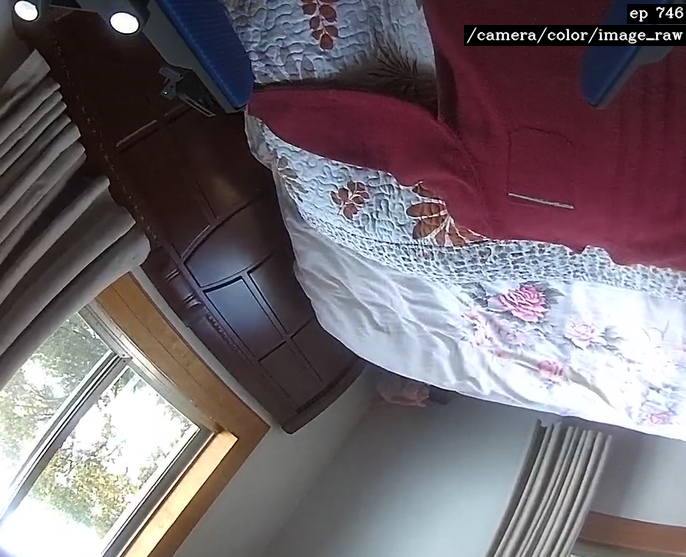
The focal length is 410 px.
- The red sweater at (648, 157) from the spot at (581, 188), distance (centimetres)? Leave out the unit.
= 9.3
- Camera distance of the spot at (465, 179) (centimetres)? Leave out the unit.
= 51.4
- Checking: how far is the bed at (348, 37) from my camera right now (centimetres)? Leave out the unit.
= 53.3
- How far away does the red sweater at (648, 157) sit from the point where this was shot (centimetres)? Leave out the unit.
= 31.7
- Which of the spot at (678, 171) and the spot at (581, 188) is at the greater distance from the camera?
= spot at (581, 188)
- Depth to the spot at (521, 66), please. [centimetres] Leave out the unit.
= 35.5
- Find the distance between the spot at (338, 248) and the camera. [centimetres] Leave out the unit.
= 113.1
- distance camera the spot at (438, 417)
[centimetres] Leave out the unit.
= 204.7
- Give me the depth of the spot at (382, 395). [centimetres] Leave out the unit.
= 209.9
